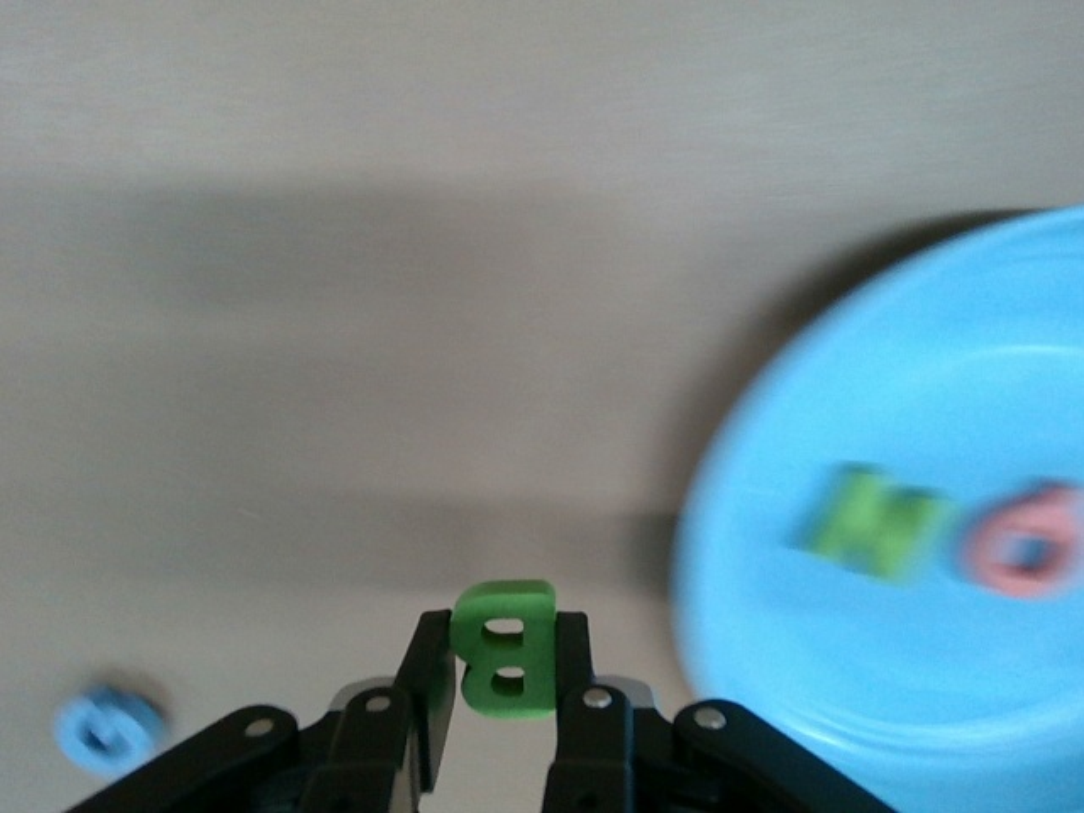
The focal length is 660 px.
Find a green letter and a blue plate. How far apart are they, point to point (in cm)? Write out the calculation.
Green letter: at (510, 681), depth ≈ 15.0 cm
Blue plate: at (935, 685), depth ≈ 21.5 cm
Offset across the image ≈ 14.0 cm
Depth offset = 21.5 - 15.0 = 6.5 cm
Straight-line distance = √(offset across the image² + depth offset²) = √(14.0² + 6.5²) = 15.4 cm
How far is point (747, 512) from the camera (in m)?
0.189
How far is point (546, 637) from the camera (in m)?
0.143
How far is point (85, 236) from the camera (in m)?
0.178
